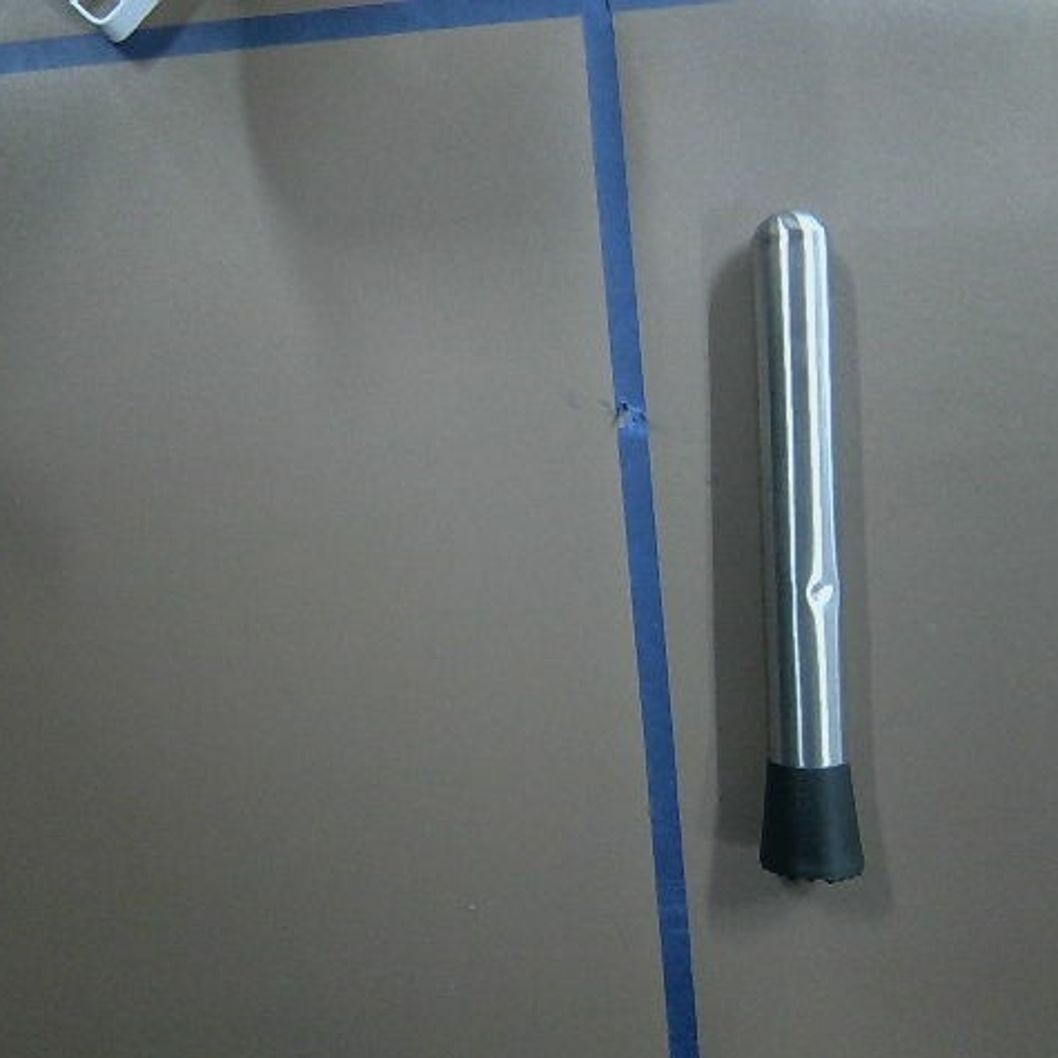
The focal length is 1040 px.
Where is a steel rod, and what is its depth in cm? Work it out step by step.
Position in the image: (800, 535)
Edge pixels: (806, 214), (812, 880)
Size in the image = √((812 - 806)² + (880 - 214)²) = 666 px
Physical size ≈ 20.6 cm
Distance = focal length · physical size / size in the image = 1040 · 20.6 / 666 = 32.2 cm
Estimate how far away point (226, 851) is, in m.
0.35
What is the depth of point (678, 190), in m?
0.33
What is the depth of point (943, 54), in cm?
33.2
